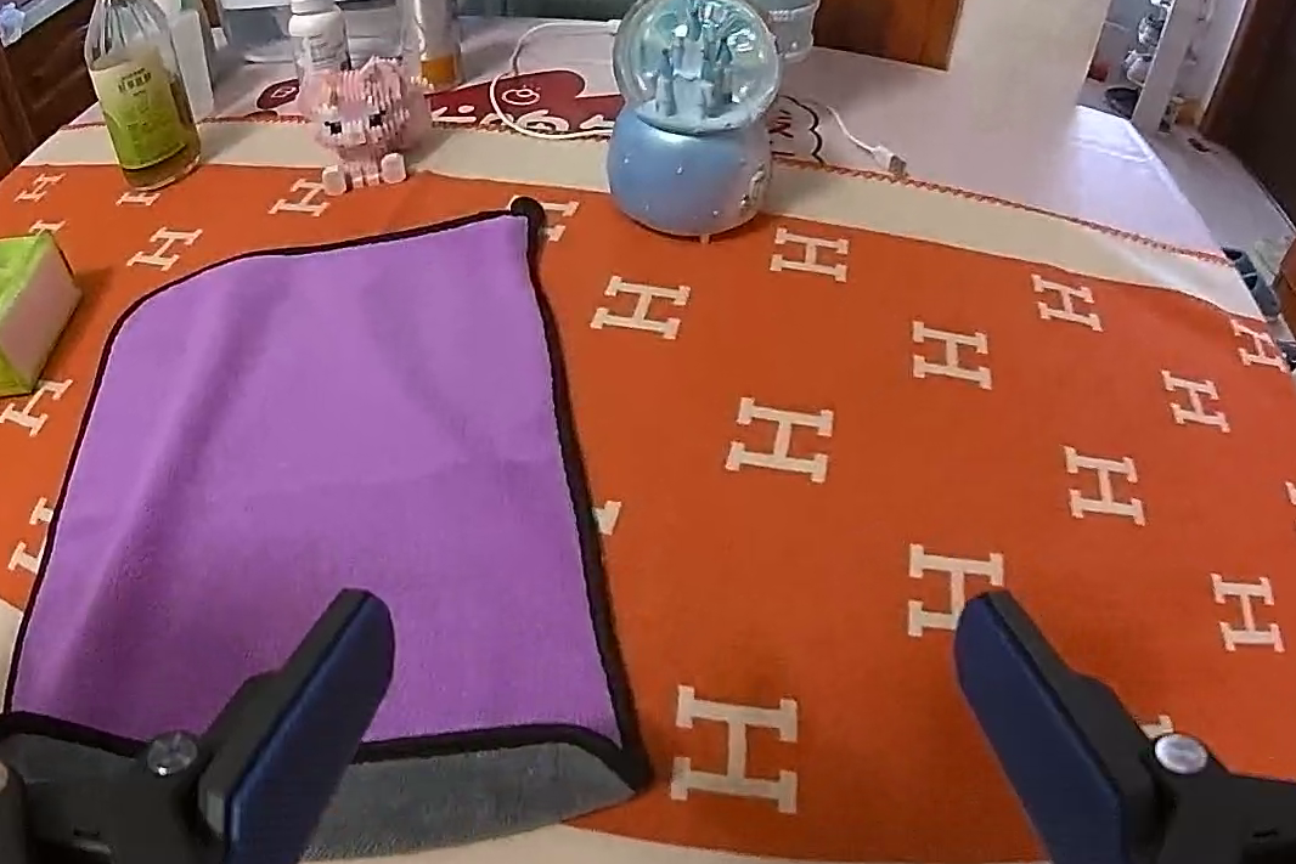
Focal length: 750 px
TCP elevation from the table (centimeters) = 15.3
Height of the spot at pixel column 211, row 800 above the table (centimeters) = 19.1
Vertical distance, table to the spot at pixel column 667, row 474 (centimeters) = 0.0
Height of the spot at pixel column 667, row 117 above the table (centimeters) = 7.3
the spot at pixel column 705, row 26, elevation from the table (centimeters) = 12.8
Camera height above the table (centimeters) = 27.4
